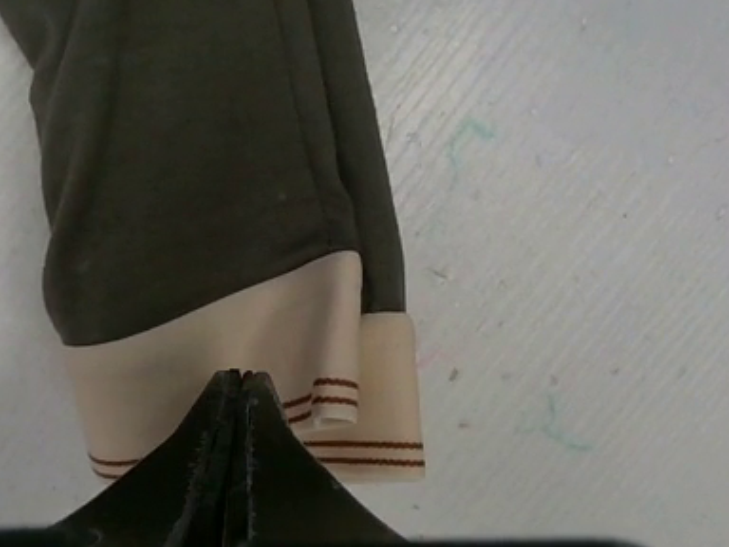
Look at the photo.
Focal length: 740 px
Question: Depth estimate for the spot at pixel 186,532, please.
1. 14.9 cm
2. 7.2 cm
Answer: 2

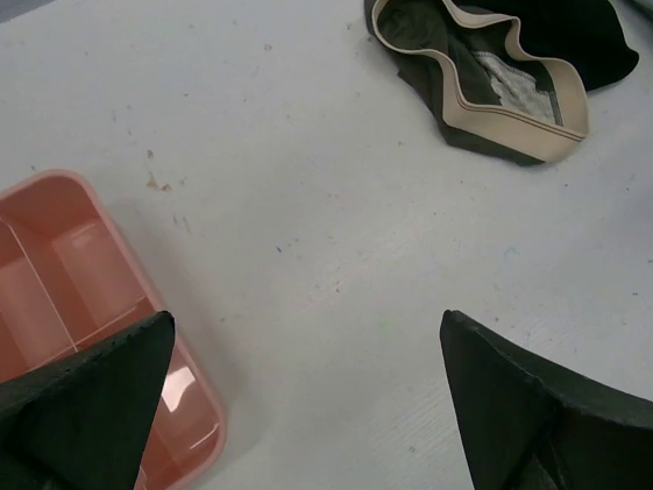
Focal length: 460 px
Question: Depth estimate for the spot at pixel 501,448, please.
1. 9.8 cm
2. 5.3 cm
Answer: 1

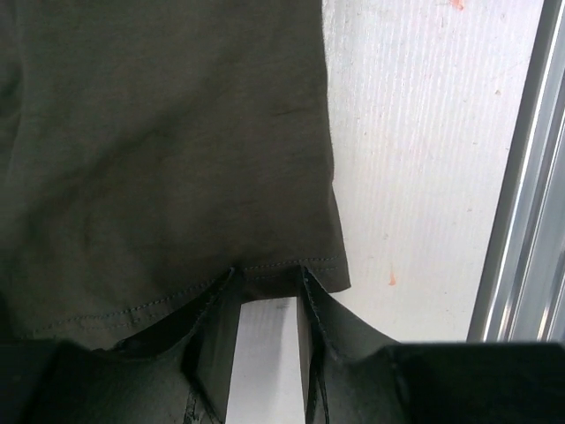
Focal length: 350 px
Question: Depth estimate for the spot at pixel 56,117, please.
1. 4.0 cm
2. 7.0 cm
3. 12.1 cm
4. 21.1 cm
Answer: 3

